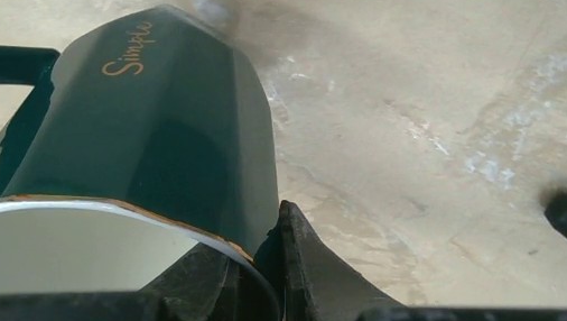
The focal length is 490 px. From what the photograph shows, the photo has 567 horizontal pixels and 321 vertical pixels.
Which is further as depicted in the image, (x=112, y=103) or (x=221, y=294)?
(x=112, y=103)

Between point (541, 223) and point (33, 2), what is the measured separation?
28.7 centimetres

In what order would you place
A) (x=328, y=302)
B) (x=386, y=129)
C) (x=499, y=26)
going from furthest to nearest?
(x=386, y=129), (x=499, y=26), (x=328, y=302)

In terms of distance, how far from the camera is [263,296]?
0.105 metres

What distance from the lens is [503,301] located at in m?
0.299

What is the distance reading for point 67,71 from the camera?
0.126m

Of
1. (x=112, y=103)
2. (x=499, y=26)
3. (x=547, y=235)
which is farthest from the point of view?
(x=547, y=235)

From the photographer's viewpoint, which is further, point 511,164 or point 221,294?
point 511,164

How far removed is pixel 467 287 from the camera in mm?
297

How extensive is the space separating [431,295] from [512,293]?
0.153 feet

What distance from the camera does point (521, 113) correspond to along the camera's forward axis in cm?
23.6

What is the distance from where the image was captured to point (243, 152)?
12.2 cm

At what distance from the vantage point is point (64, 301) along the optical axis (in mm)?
35

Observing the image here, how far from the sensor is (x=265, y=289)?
0.103 metres

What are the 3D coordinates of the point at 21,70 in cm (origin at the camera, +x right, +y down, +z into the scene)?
(-8.0, -2.7, 14.5)

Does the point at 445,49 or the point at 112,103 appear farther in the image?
the point at 445,49

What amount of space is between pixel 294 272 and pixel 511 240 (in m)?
0.224

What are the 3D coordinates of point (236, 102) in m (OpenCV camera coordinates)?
(-0.013, -0.016, 0.134)

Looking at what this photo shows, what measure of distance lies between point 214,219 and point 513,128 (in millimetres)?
194

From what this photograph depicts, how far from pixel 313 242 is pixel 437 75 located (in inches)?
5.98

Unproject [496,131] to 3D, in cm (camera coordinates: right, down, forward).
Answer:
(10.5, -1.4, 24.2)

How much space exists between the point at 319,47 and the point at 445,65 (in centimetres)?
5.9

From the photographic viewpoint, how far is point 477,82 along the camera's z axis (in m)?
0.230
